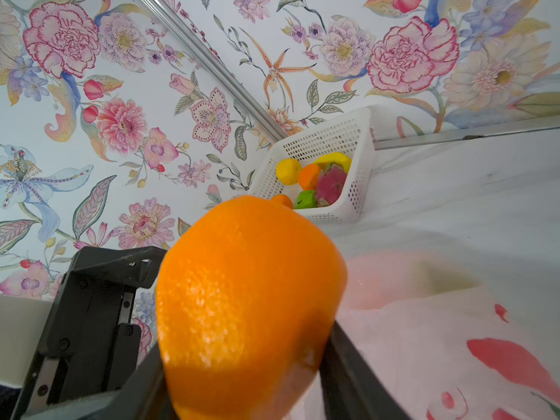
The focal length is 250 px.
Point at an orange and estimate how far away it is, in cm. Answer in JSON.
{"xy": [250, 292], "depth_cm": 7.0}
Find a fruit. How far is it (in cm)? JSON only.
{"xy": [288, 168], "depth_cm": 73.2}
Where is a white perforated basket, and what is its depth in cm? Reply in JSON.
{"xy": [343, 135], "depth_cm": 63.4}
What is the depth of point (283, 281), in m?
0.07
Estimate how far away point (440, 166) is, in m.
0.47
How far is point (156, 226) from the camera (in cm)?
70.5
